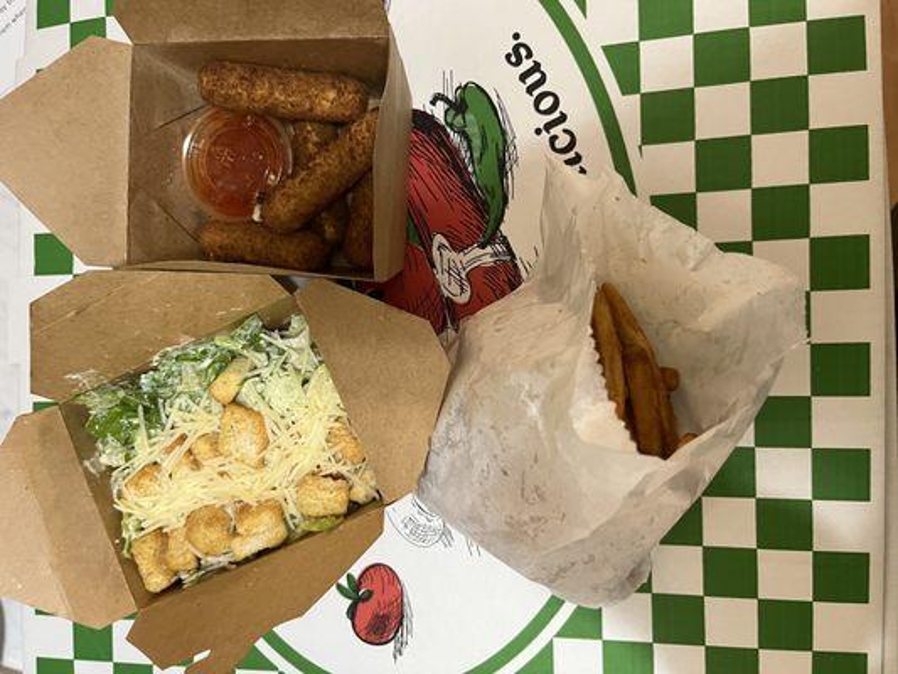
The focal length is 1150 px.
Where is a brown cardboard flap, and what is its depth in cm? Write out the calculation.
Pixel: (132, 322)
Edge pixels: (31, 356), (273, 282)
Size in pixels = sqrt((273 - 31)**2 + (356 - 282)**2) = 253 px
Real size ~ 12.8 cm
Depth = focal length * real size / size in pixels = 1150 * 12.8 / 253 = 58.2 cm
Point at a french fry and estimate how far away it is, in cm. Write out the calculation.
Pixel: (644, 381)
Edge pixels: (612, 285), (666, 457)
Size in pixels = sqrt((666 - 612)**2 + (457 - 285)**2) = 180 px
Real size ~ 7.9 cm
Depth = focal length * real size / size in pixels = 1150 * 7.9 / 180 = 50.5 cm
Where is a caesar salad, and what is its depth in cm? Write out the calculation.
Pixel: (224, 450)
Edge pixels: (113, 501), (342, 403)
Size in pixels = sqrt((342 - 113)**2 + (501 - 403)**2) = 249 px
Real size ~ 13.0 cm
Depth = focal length * real size / size in pixels = 1150 * 13.0 / 249 = 60.0 cm
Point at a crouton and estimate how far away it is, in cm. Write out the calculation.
Pixel: (152, 561)
Edge pixels: (147, 534), (159, 590)
Size in pixels = sqrt((159 - 147)**2 + (590 - 534)**2) = 57 px
Real size ~ 3.0 cm
Depth = focal length * real size / size in pixels = 1150 * 3.0 / 57 = 60.5 cm
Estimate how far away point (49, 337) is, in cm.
57.4
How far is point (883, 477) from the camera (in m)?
0.577
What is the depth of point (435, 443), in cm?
56.0
